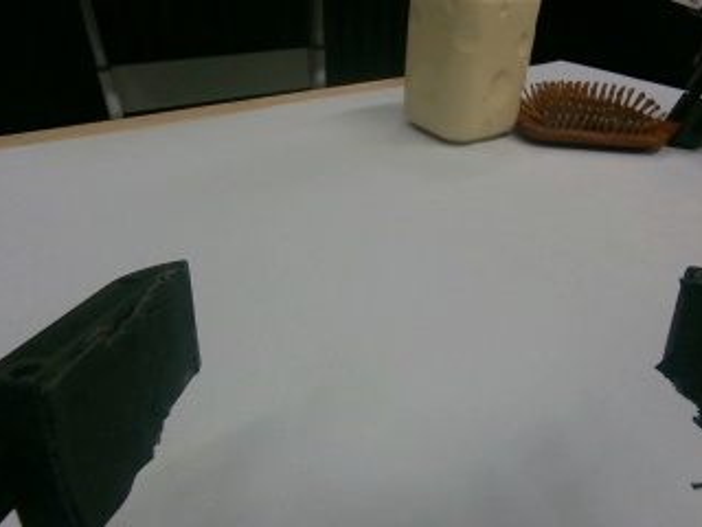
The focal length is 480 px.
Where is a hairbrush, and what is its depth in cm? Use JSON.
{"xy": [591, 117], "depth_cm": 41.4}
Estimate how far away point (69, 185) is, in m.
0.318
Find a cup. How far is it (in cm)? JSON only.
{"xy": [470, 64], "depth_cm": 36.2}
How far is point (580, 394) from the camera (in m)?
0.189
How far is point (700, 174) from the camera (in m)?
0.377
